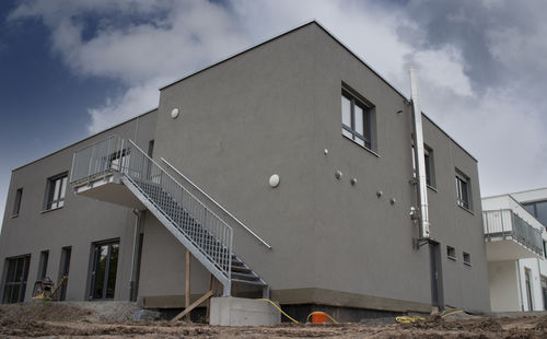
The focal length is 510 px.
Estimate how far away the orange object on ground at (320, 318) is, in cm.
898.4
